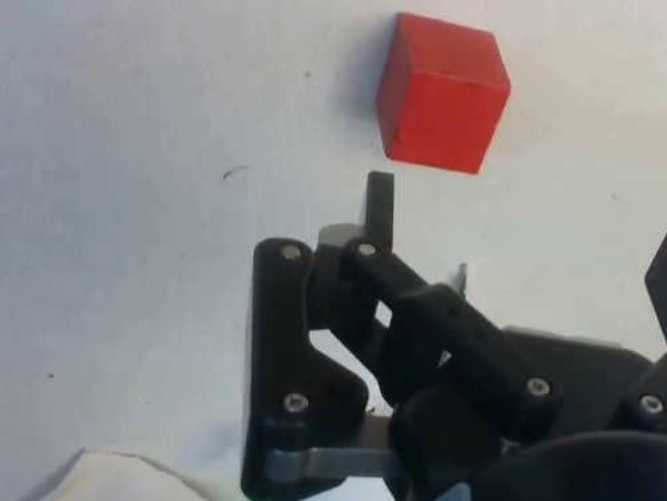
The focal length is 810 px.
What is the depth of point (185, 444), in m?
0.628
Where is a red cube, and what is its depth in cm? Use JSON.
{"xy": [441, 95], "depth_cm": 36.8}
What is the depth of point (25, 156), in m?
0.421
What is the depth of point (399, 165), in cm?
45.5
